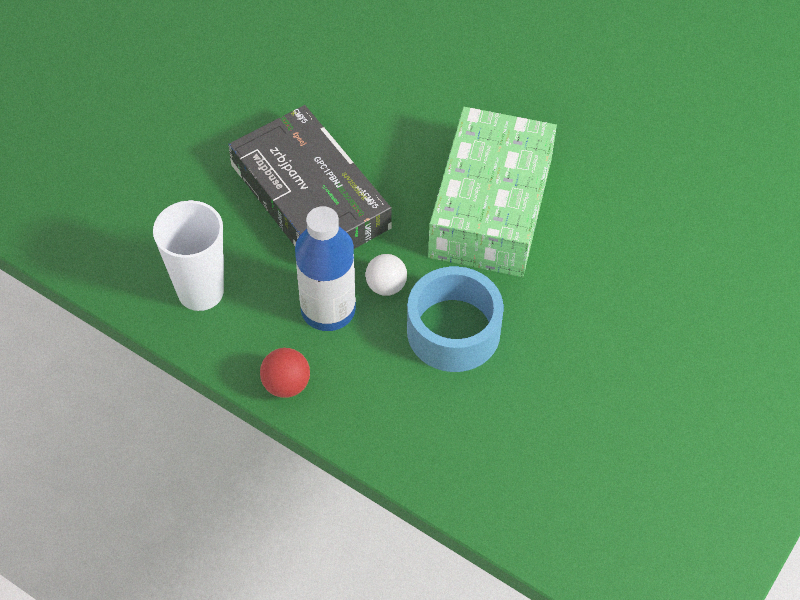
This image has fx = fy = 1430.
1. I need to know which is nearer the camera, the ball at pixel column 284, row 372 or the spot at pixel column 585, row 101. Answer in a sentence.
In the comparison between the ball at pixel column 284, row 372 and the spot at pixel column 585, row 101, the closer to the camera is the ball at pixel column 284, row 372.
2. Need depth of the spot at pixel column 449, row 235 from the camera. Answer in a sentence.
The range from the camera to the spot at pixel column 449, row 235 is 1.47m.
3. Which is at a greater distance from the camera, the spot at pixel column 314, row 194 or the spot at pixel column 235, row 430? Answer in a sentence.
Looking at the spot at pixel column 314, row 194 and the spot at pixel column 235, row 430, the one further back is the spot at pixel column 235, row 430.
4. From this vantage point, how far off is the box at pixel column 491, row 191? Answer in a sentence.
The distance between the lens and the box at pixel column 491, row 191 is 1.48m.
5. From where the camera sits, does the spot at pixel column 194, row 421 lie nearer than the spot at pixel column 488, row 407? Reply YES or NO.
NO
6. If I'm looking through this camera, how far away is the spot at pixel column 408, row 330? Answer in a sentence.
The spot at pixel column 408, row 330 has a depth from the camera of 1.44m.
